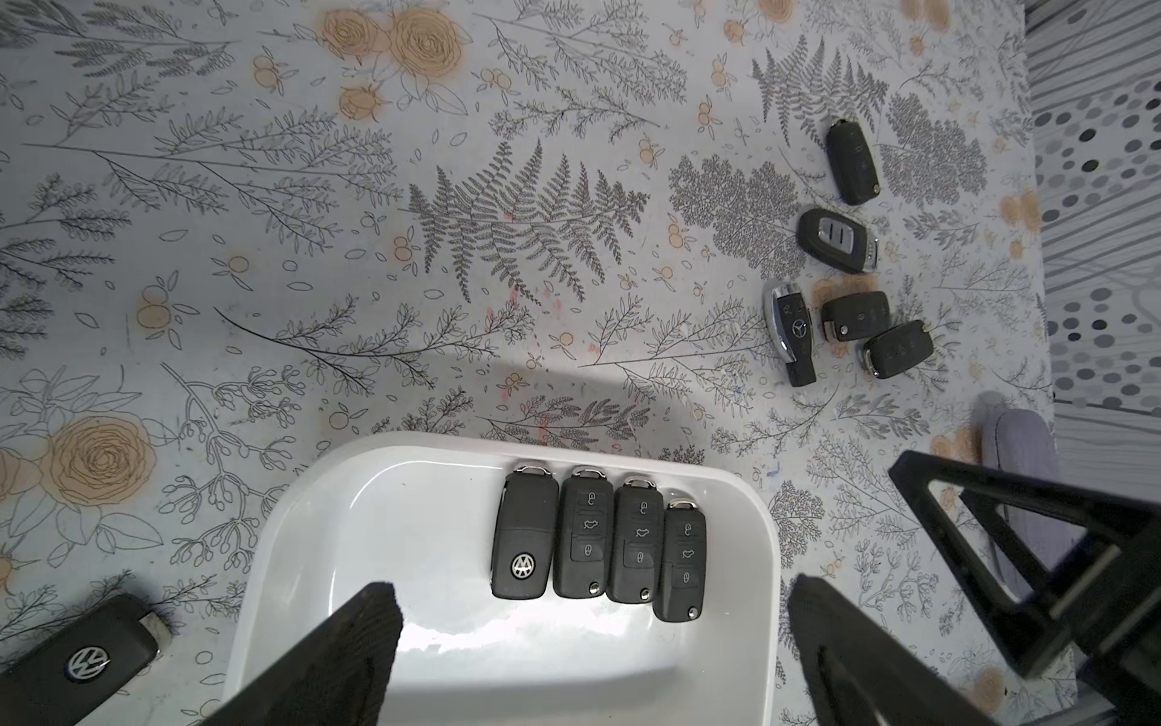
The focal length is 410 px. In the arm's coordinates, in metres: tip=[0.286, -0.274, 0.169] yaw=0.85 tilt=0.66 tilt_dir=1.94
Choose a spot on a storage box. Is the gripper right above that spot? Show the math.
Storage box: at (409, 534)
Where the gripper would land: (500, 487)
Gap right in the image ≈ -0.048 m
Gap up in the image ≈ -0.022 m
Image right, in the arm's axes = (cos(yaw), sin(yaw)) = (cos(0.85), sin(0.85)) = (0.660, 0.751)
Image up, in the arm's axes = (-sin(yaw), cos(yaw)) = (-0.751, 0.660)
Move = gap right × image right + gap up × image up = -0.048 × (0.660, 0.751) + (-0.022) × (-0.751, 0.660) = (-0.015, -0.051) m
Goal = tip + move = (0.286, -0.274) + (-0.015, -0.051) = (0.271, -0.325) m
Length of the move = √((-0.015)² + (-0.051)²) = 0.053 m
Lined up (within 0.02 m)? 0.053 ≥ 0.02, so no
